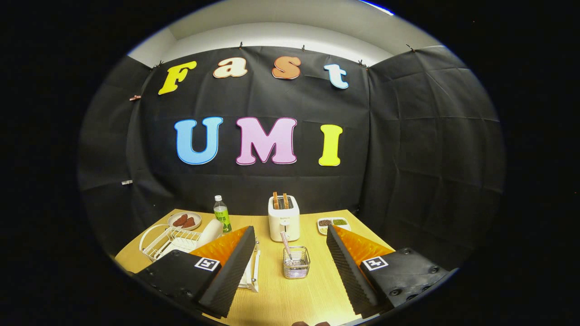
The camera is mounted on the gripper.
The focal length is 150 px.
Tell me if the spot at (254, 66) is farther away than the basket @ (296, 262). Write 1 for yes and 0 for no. 1
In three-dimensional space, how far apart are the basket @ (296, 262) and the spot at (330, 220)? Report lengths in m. 0.34 meters
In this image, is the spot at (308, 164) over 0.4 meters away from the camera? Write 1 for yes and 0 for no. 1
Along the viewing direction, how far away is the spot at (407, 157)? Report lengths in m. 0.73 meters
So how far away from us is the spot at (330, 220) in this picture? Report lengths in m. 0.69 meters
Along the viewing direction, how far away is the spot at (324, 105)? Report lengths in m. 0.87 meters
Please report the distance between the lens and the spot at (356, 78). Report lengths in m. 0.89 meters
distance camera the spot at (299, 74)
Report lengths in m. 0.80 meters
